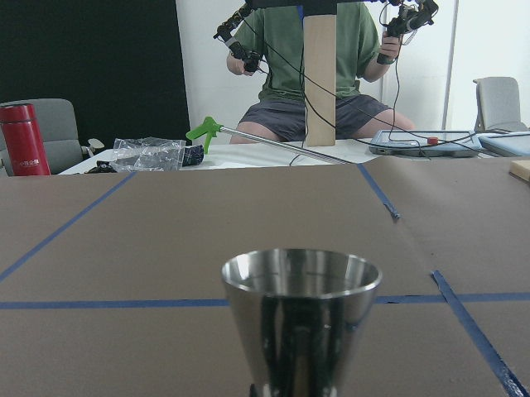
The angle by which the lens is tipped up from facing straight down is 70°.
